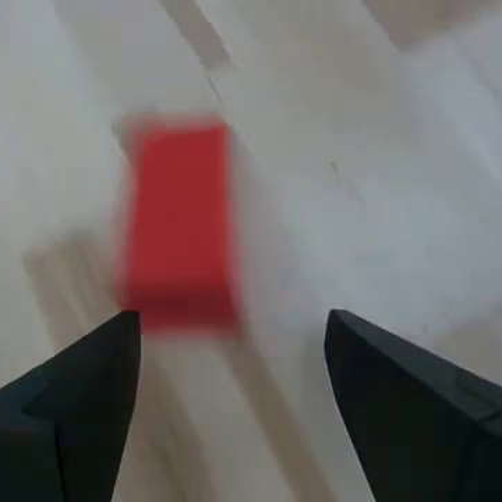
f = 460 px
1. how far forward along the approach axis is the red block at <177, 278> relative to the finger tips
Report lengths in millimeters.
About 7 mm
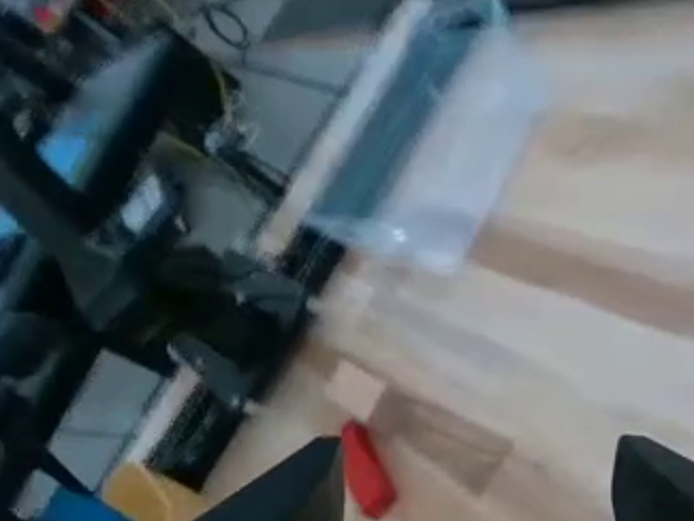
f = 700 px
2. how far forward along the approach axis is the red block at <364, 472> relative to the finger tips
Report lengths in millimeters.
About 311 mm
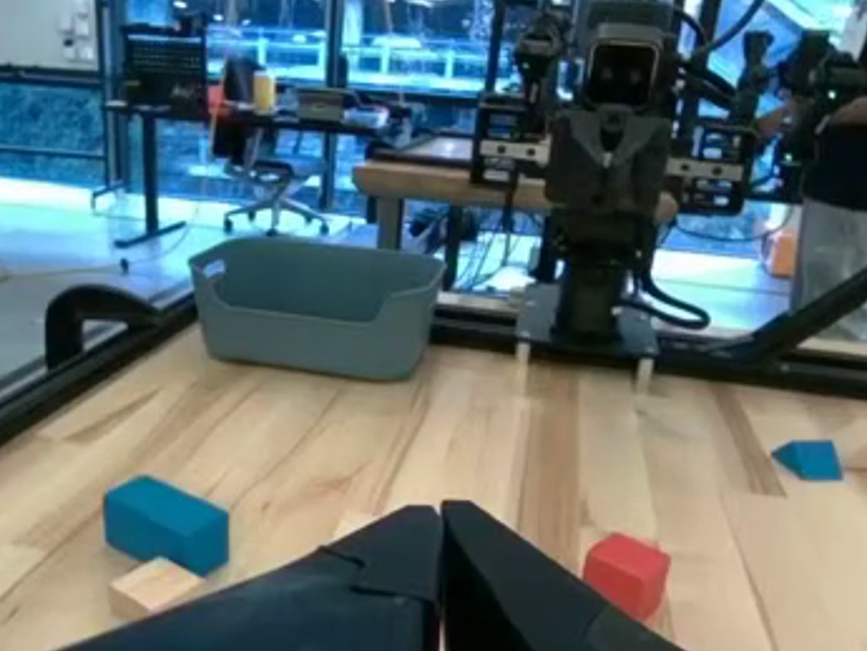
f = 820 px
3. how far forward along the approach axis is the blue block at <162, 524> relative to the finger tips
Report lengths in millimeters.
About 251 mm
